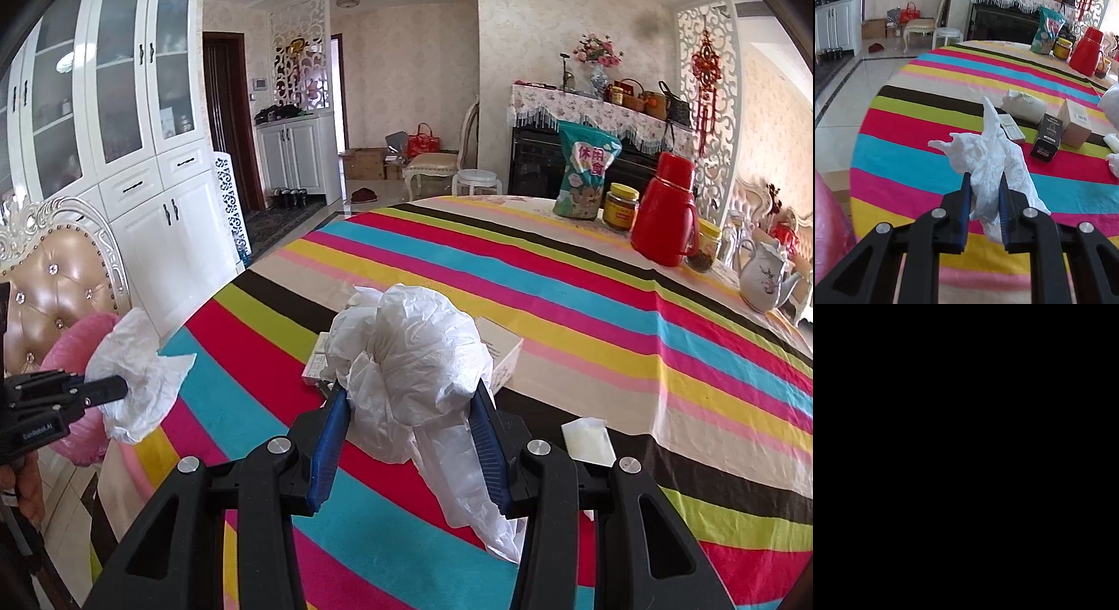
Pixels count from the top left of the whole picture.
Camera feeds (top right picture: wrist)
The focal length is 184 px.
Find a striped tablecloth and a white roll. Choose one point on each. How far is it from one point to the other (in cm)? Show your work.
Striped tablecloth: at (914, 146), depth ≈ 26.5 cm
White roll: at (1024, 106), depth ≈ 35.3 cm
Gap in the image plane ≈ 19.9 cm
Depth gap = 35.3 - 26.5 = 8.8 cm
Distance = √(gap in the image plane² + depth gap²) = √(19.9² + 8.8²) = 21.8 cm
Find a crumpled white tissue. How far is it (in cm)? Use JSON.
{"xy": [988, 152], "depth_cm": 12.6}
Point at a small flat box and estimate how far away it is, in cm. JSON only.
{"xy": [1011, 130], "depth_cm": 31.3}
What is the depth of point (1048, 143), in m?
0.272
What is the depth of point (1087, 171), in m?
0.294
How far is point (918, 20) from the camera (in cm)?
244.7
